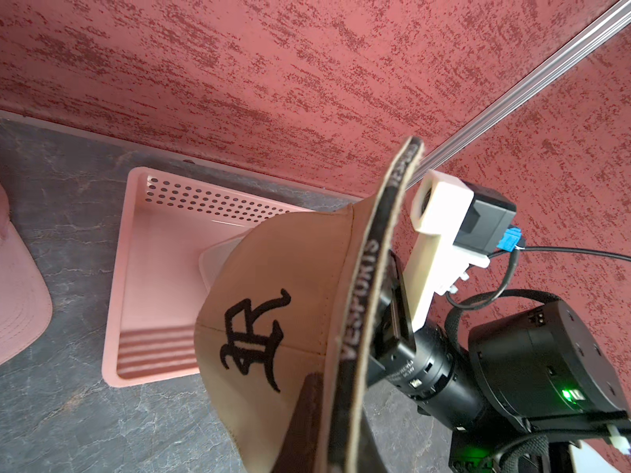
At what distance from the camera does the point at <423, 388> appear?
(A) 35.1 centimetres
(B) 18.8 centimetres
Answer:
B
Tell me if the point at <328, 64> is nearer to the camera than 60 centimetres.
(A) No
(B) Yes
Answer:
B
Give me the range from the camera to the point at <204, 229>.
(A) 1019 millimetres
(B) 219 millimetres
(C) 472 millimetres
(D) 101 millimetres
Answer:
C
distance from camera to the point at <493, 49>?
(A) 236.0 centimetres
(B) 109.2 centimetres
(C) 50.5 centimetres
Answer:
C
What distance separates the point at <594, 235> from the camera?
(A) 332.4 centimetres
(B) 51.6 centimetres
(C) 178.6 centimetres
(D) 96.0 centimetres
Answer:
B
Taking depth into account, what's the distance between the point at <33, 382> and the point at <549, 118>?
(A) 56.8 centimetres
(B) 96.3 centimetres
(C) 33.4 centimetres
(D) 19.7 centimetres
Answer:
B
